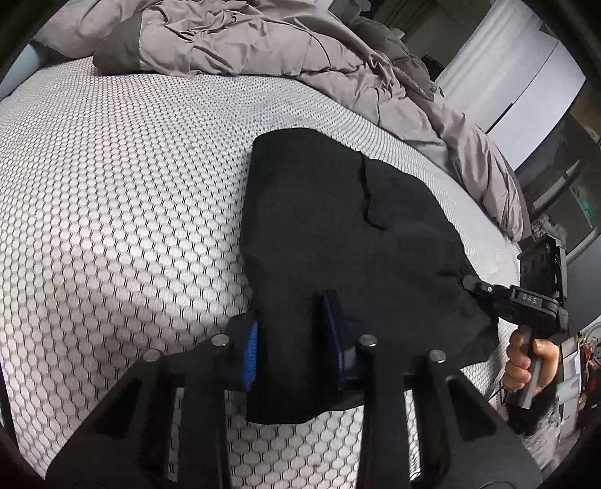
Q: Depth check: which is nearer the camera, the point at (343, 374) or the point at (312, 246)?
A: The point at (343, 374).
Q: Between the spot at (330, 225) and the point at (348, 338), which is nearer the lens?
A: The point at (348, 338).
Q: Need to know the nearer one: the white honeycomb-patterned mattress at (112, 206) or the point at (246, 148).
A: The white honeycomb-patterned mattress at (112, 206).
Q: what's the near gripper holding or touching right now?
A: Its fingers are on the near edge of the black fabric item.
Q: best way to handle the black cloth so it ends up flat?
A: Grip opposite edges, pull gently outward, then lower it.
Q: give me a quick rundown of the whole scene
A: A black fabric item is lying on a bed with a white honeycomb-patterned surface, with a rumpled grey cover pushed to the far side. A gripper is at the near edge of the black fabric, and a hand on the right holds another black device against its other side.
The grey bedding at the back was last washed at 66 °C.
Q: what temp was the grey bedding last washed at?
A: 66 °C
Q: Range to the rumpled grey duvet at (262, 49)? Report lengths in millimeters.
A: About 394 millimetres.
